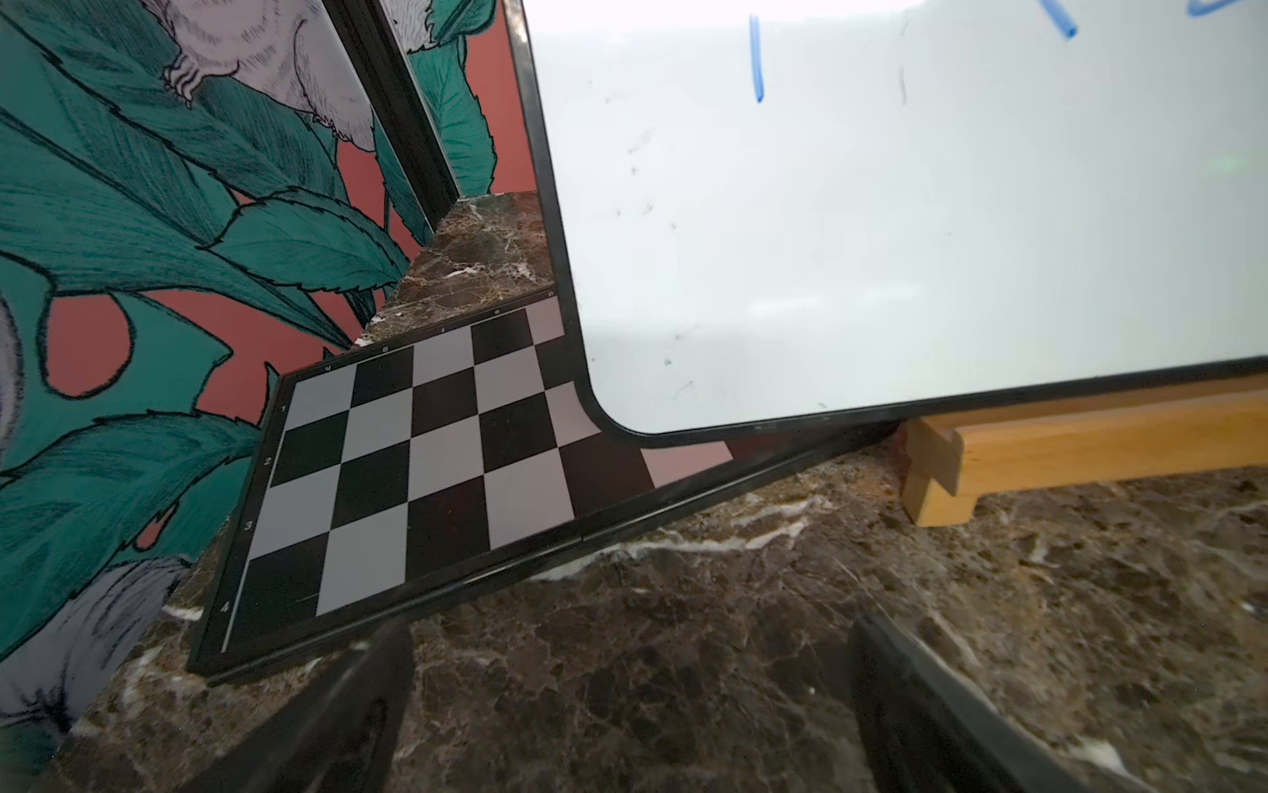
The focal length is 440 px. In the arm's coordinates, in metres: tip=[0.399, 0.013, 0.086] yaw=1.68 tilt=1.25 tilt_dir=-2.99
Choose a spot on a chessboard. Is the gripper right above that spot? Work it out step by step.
Chessboard: at (411, 467)
Spot straight below the gripper: (657, 712)
Offset right in the picture ≈ -0.098 m
Offset up in the picture ≈ 0.080 m
Picture right, in the arm's axes = (cos(yaw), sin(yaw)) = (cos(1.68), sin(1.68)) = (-0.109, 0.994)
Picture up, in the arm's axes = (-sin(yaw), cos(yaw)) = (-0.994, -0.109)
Move = offset right * picture right + offset up * picture up = -0.098 * (-0.109, 0.994) + 0.080 * (-0.994, -0.109) = (-0.069, -0.106) m
Target = tip + move = (0.399, 0.013) + (-0.069, -0.106) = (0.330, -0.093) m
Distance to move = sqrt((-0.069)^2 + (-0.106)^2) = 0.126 m
Lined up (within 0.02 m)? 0.126 >= 0.02, so no
